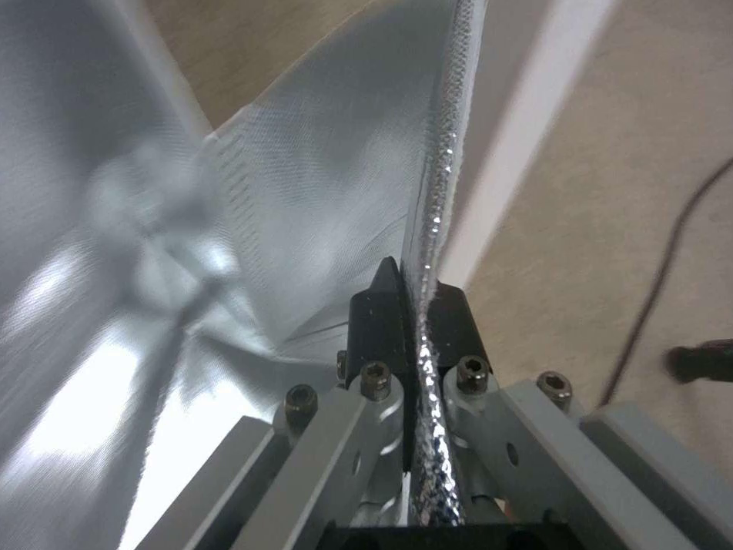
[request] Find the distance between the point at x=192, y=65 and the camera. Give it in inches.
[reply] The estimated depth of the point at x=192, y=65 from the camera is 21.1 inches.
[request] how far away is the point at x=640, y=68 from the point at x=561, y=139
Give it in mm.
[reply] Measured point to point, the point at x=561, y=139 and the point at x=640, y=68 are 344 millimeters apart.
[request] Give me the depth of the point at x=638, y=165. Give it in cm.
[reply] The range from the camera to the point at x=638, y=165 is 64.1 centimeters.
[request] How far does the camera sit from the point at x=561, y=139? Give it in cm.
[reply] From where the picture was taken, the point at x=561, y=139 is about 61.6 centimeters away.
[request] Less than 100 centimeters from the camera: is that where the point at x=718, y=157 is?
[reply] yes
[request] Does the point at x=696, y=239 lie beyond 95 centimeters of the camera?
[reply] no
